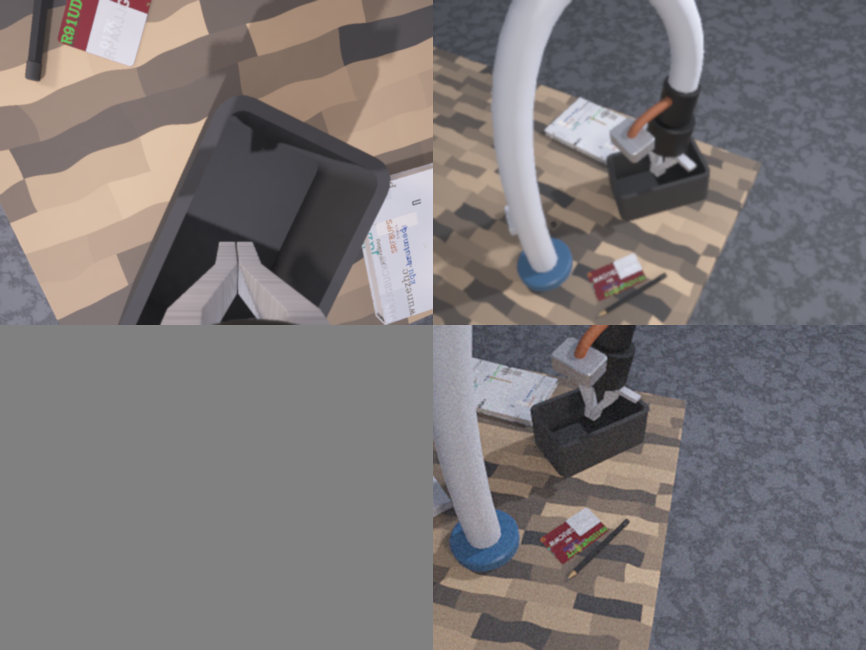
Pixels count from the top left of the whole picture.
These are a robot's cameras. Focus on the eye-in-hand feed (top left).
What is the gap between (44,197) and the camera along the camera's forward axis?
0.199m

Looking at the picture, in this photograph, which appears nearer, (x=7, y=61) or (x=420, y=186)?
(x=7, y=61)

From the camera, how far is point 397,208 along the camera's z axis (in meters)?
0.217

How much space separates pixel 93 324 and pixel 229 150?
0.176 metres

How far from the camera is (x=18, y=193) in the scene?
0.197 m

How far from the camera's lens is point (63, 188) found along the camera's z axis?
0.655 feet

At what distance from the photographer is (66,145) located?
196 millimetres

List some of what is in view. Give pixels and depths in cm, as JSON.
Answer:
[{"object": "bin", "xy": [263, 207], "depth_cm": 21.4}]

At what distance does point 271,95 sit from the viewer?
0.208m

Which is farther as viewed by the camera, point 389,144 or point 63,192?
point 389,144

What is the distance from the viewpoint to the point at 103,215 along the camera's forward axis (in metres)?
0.205

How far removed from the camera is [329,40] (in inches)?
8.21

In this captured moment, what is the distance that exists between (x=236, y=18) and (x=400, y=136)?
16.5 centimetres

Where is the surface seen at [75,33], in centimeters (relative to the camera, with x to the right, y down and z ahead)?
(-9.9, -9.1, 18.8)

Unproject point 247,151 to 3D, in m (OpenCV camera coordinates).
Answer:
(0.024, -0.009, 0.208)

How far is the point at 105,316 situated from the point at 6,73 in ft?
0.644

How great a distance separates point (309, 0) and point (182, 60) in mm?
107

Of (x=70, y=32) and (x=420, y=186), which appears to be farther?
(x=420, y=186)
